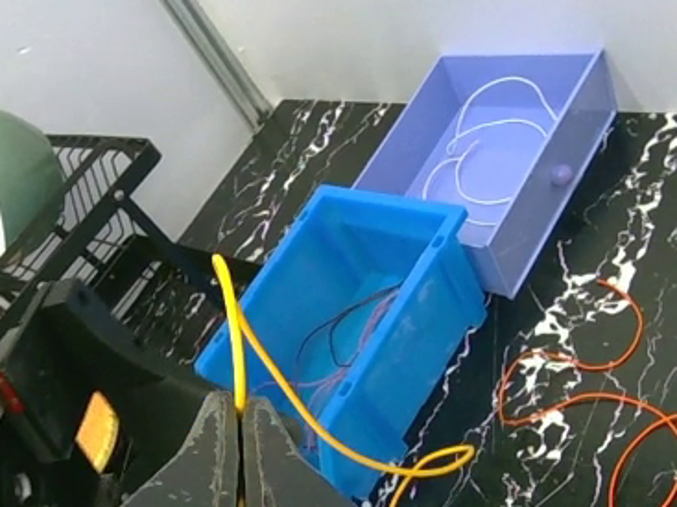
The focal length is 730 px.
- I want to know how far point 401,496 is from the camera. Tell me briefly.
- The range from the camera to point 401,496 is 56.1 centimetres.
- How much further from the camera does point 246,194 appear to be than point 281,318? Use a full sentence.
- Seen from the camera, point 246,194 lies further off than point 281,318 by about 26.4 centimetres.
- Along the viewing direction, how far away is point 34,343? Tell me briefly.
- The image puts point 34,343 at a depth of 26.5 centimetres.
